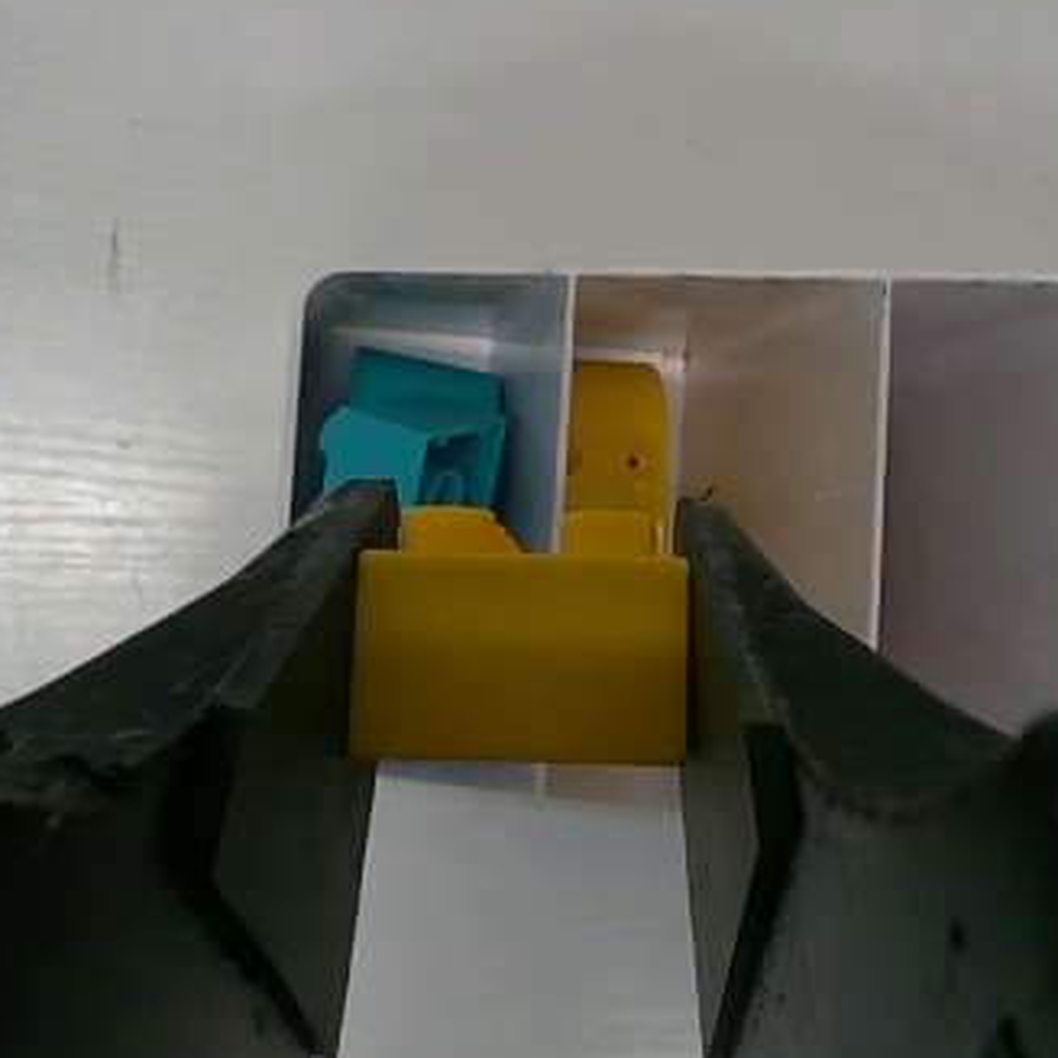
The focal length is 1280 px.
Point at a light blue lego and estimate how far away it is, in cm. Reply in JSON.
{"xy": [422, 422], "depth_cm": 22.9}
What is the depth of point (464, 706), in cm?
11.8
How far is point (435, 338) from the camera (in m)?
0.25
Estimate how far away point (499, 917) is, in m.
0.30
